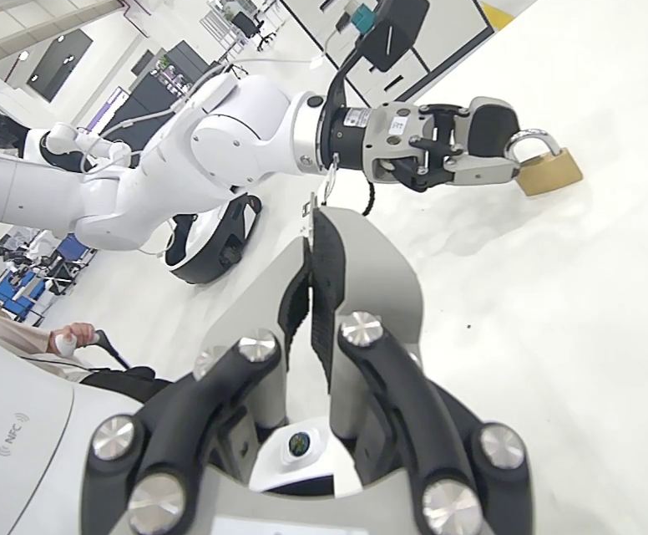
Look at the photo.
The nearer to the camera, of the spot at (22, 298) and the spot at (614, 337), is the spot at (614, 337).
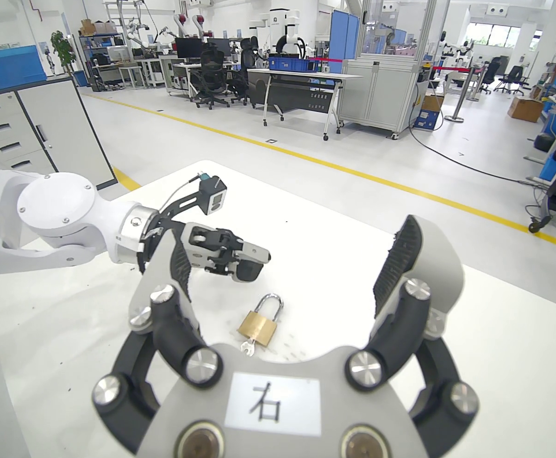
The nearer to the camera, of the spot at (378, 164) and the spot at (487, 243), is the spot at (487, 243).
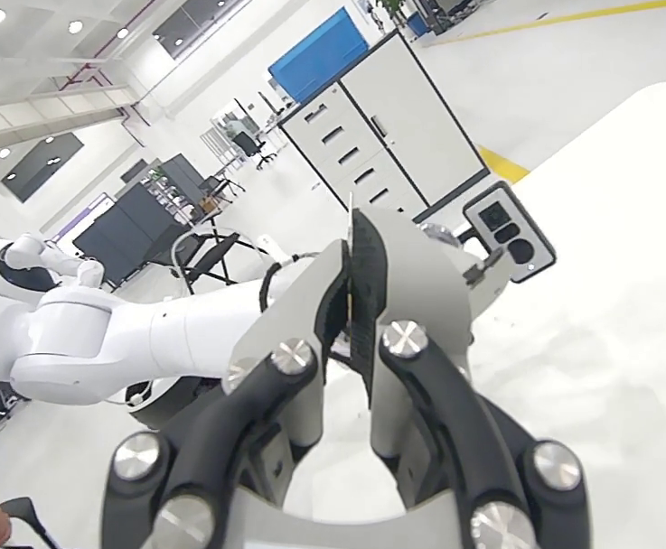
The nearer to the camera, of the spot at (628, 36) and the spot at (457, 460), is the spot at (457, 460).
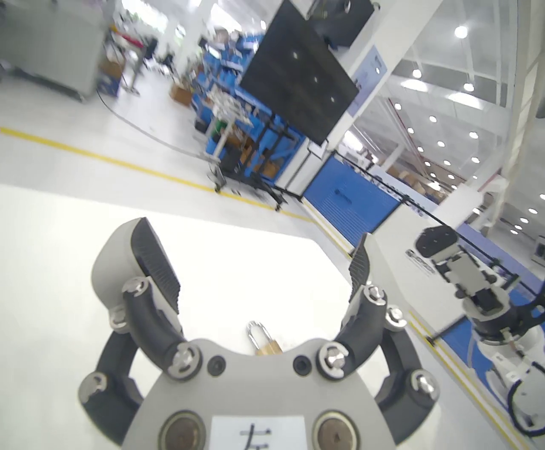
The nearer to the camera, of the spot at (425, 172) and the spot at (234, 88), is the spot at (234, 88).
